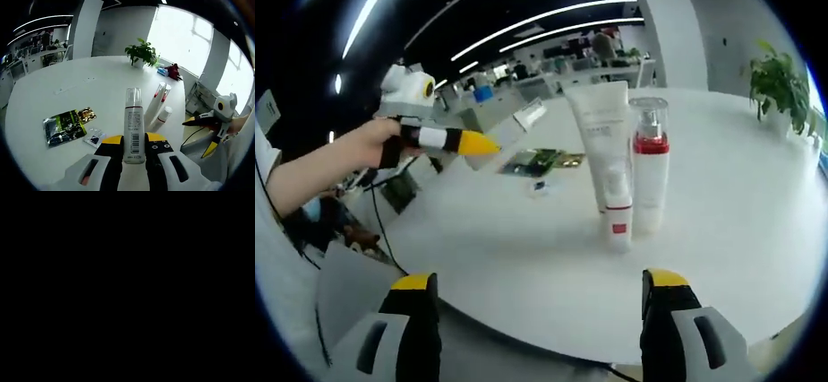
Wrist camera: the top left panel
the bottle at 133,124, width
2.8 centimeters or so.

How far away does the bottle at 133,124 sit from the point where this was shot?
Close to 10.7 centimeters.

